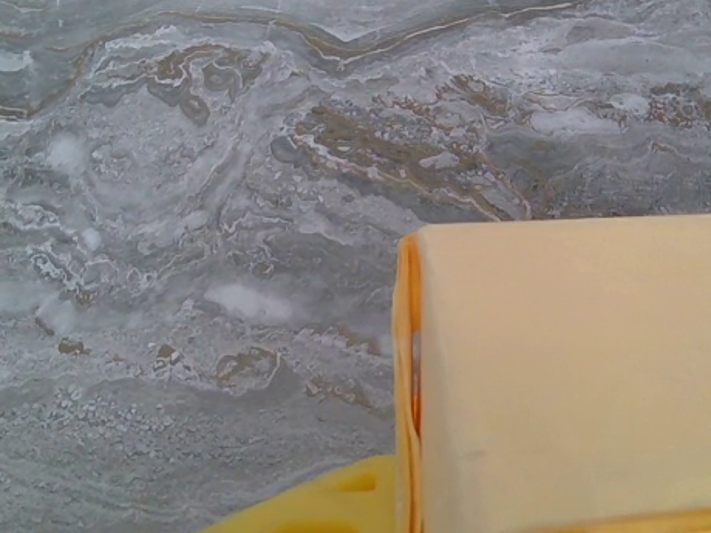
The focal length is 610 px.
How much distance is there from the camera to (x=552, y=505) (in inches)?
2.26

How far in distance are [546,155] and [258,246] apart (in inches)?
4.94

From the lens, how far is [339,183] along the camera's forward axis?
0.252 meters

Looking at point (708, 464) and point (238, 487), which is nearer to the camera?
point (708, 464)

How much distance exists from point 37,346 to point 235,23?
17.4 cm

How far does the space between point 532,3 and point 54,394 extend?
0.897 feet

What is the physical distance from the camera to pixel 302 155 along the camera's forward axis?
26.0 centimetres

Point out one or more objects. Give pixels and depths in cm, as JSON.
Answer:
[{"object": "upright side wall", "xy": [651, 371], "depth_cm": 6.8}]

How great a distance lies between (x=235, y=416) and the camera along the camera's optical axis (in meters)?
0.209

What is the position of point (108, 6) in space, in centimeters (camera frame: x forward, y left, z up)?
(31.3, 12.3, 13.0)

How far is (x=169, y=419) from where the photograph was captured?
0.211 meters

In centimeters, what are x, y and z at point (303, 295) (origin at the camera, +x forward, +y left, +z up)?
(22.9, 1.9, -1.1)

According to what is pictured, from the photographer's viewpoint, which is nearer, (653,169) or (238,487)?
(238,487)

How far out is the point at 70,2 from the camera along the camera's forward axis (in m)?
0.315

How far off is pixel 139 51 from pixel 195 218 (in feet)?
0.336

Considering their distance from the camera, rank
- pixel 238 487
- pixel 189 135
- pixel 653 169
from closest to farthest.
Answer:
1. pixel 238 487
2. pixel 653 169
3. pixel 189 135

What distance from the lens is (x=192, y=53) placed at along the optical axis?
29.3cm

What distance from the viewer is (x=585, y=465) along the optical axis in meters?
0.061
